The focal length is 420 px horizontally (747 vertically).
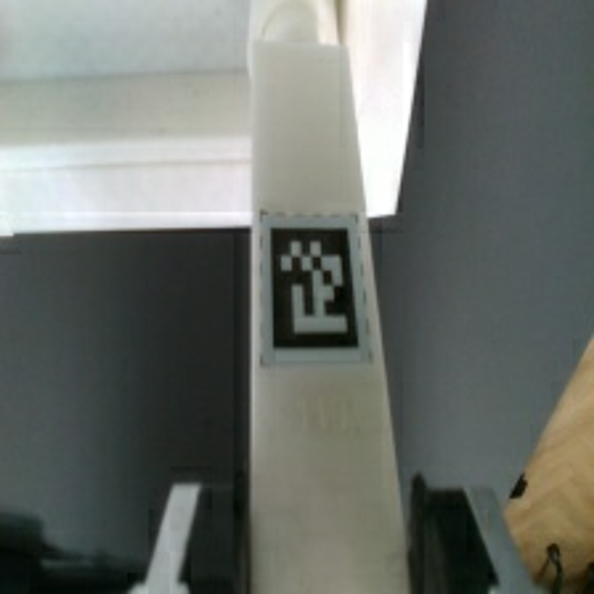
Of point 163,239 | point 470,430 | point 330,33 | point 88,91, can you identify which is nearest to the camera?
point 330,33

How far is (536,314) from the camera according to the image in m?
0.274

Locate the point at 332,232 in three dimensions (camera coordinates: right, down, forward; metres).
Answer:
(0.007, -0.007, 0.088)

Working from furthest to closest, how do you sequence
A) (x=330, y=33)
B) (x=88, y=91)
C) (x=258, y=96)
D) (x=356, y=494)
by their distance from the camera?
(x=88, y=91) > (x=330, y=33) > (x=258, y=96) > (x=356, y=494)

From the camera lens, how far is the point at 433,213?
23.1cm

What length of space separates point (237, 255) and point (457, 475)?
0.792 feet

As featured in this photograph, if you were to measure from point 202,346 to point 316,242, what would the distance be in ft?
0.670

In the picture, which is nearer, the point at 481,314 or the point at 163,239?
the point at 163,239

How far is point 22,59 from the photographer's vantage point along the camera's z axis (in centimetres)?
17.9

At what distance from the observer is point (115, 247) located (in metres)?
0.235

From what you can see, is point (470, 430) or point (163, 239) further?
point (470, 430)

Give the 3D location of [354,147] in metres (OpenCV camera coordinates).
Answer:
(0.015, -0.024, 0.122)

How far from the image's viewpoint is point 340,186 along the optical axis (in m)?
0.117

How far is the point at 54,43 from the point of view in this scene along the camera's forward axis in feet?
0.578

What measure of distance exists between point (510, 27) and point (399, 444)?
0.208 m

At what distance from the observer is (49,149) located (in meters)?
0.170

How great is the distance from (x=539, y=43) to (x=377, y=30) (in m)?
0.088

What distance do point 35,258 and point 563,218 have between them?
298 mm

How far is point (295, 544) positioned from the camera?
0.071m

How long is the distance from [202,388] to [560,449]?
89.51 inches

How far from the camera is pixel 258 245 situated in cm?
8.6

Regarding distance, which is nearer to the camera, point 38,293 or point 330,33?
point 330,33

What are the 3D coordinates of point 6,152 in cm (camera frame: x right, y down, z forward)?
(-11.9, -3.2, 16.9)
